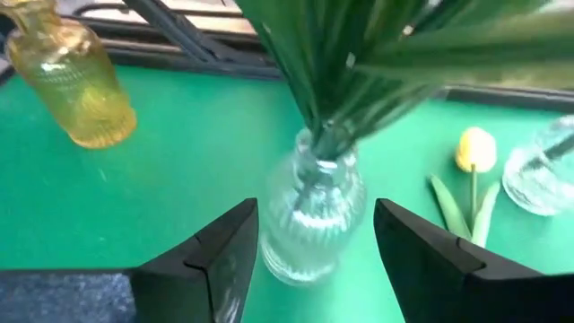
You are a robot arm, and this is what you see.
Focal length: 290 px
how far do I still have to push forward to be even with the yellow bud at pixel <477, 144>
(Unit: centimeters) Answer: 17.5 centimeters
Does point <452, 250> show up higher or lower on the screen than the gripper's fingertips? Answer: lower
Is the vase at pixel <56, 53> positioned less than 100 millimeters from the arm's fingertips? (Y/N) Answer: N
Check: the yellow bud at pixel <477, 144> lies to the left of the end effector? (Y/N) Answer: N
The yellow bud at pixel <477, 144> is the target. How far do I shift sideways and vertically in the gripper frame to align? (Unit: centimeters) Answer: right by 17.3 centimeters, then down by 2.6 centimeters
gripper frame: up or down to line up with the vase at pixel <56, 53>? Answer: up
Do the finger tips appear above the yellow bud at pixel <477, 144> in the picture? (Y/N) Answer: N
